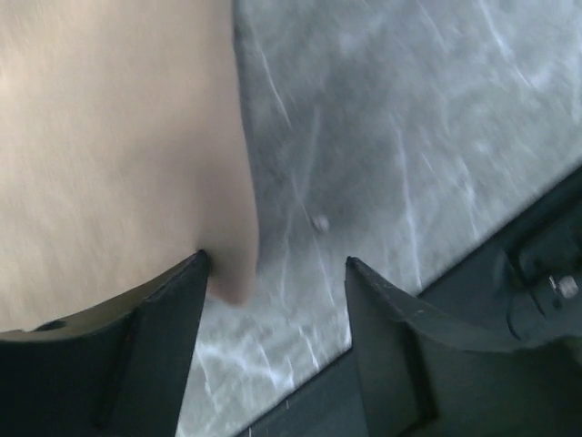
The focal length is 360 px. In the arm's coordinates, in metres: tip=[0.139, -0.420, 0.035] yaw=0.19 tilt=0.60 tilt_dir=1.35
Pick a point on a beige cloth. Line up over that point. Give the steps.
Beige cloth: at (125, 175)
Going straight down, the gripper lands at: (265, 243)
Offset right in the image ≈ -0.057 m
Offset up in the image ≈ 0.035 m
Image right, in the arm's axes = (cos(yaw), sin(yaw)) = (cos(0.19), sin(0.19)) = (0.982, 0.189)
Image up, in the arm's axes = (-sin(yaw), cos(yaw)) = (-0.189, 0.982)
Move = offset right · image right + offset up · image up = -0.057 · (0.982, 0.189) + 0.035 · (-0.189, 0.982) = (-0.063, 0.024) m
Target = tip + move = (0.139, -0.420) + (-0.063, 0.024) = (0.076, -0.396) m
Distance to move = √((-0.063)² + 0.024²) = 0.067 m
Lined up already (within 0.02 m)? 0.067 ≥ 0.02, so no
